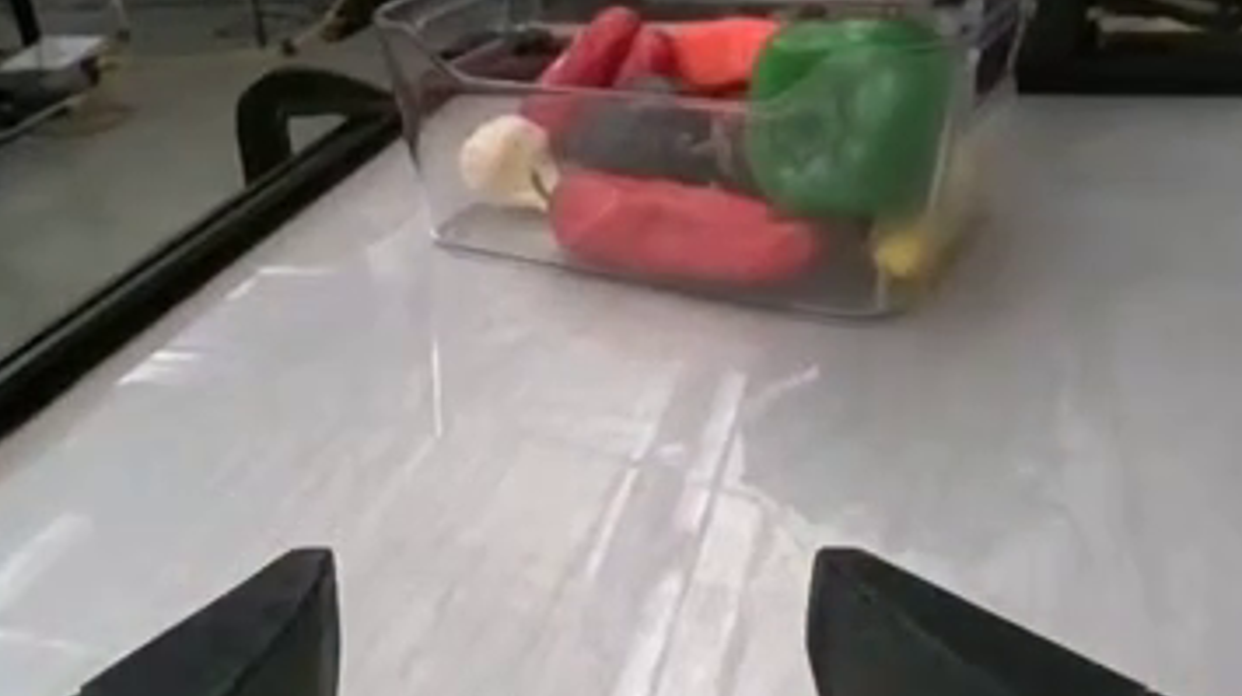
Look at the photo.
Q1. Does the green pepper at (851, 71) come in narrower than 3 cm? Yes or no?
A1. no

Q2. Looking at the gripper camera image, is the long dark-red pepper at (673, 229) wider than 9 cm? Yes or no?
A2. no

Q3. Which horizontal direction should the green pepper at (851, 71) be moved so that it is in the centre of the image, not off to one side?
A3. left

Q4. The long dark-red pepper at (673, 229) stays where it is. Does the green pepper at (851, 71) need to move up or down in the image to get there?
A4. down

